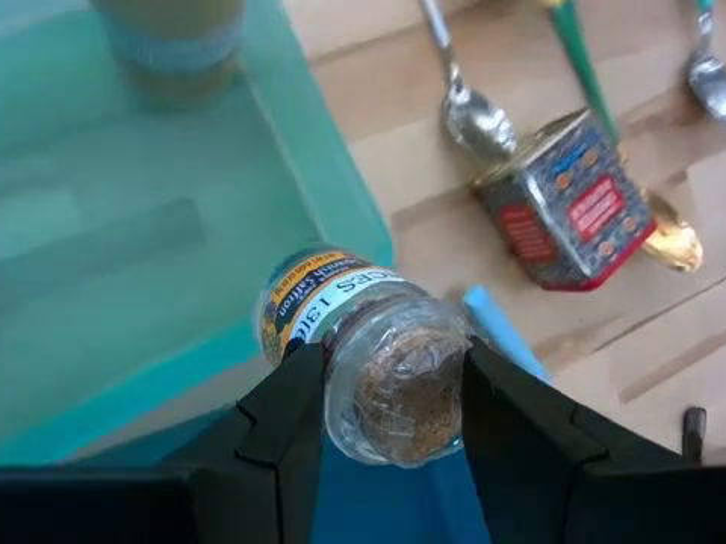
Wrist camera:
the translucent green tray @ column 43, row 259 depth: 8.7 inches
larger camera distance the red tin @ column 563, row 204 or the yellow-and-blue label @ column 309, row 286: the red tin
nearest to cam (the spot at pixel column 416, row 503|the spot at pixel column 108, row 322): the spot at pixel column 108, row 322
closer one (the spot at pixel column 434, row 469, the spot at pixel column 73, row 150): the spot at pixel column 73, row 150
